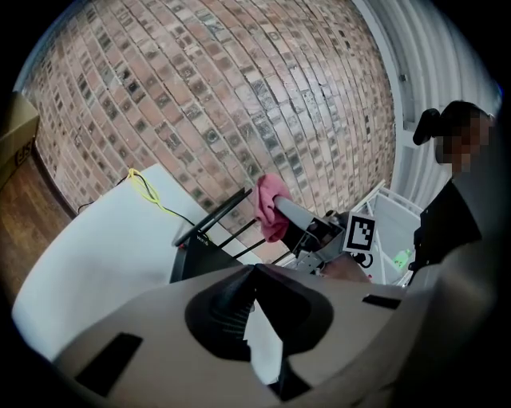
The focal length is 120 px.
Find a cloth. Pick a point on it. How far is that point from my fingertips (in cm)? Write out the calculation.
Where the fingertips would meet: pixel (262, 257), depth: about 11.0 cm
Cloth: pixel (270, 207), depth: about 20.8 cm
Ahead = object depth - fingertip depth = 20.8 - 11.0 = 9.8 cm
Right of the fingertips: about 1.9 cm
Down from the fingertips: about -4.5 cm
Distance = sqrt(ahead^2 + right^2 + down^2) = sqrt(9.8^2 + 1.9^2 + (-4.5)^2) = 10.9 cm
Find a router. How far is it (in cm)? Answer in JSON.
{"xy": [196, 256], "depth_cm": 24.5}
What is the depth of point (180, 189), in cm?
42.7
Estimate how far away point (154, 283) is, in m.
0.157
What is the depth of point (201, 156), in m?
0.418
